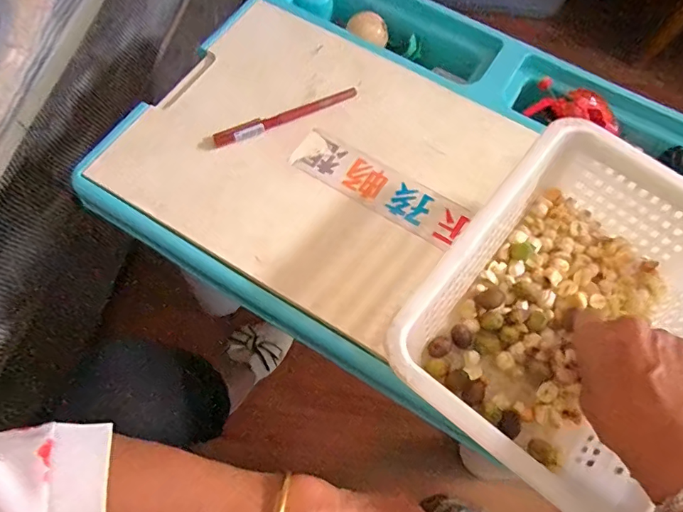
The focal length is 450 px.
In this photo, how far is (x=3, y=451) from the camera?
0.263 m

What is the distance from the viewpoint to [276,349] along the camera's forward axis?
767 millimetres

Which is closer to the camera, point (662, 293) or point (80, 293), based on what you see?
point (662, 293)

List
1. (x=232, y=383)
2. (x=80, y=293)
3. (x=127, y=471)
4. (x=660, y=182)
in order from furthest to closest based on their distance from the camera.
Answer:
(x=232, y=383)
(x=80, y=293)
(x=660, y=182)
(x=127, y=471)

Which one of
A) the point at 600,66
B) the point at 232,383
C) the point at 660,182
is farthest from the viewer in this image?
the point at 600,66

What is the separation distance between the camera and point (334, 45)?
1.673 feet

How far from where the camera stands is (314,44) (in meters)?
0.508

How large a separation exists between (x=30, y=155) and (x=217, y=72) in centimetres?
25.8

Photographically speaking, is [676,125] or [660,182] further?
[676,125]

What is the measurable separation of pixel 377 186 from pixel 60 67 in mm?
413

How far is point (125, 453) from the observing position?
28.4 centimetres

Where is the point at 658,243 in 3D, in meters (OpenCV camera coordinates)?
(0.273, -0.011, 0.384)

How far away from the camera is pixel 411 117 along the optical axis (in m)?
0.483

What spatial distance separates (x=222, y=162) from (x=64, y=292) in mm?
323

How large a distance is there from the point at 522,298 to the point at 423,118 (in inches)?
8.58

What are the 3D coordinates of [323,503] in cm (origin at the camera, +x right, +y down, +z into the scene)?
(-1.1, 15.0, 27.3)

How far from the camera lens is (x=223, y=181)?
457 mm

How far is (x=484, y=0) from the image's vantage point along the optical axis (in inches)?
41.94

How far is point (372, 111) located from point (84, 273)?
44.8cm

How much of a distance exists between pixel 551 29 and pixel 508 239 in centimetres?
94.1

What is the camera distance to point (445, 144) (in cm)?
47.3

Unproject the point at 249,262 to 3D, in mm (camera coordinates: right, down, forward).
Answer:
(-84, 6, 422)
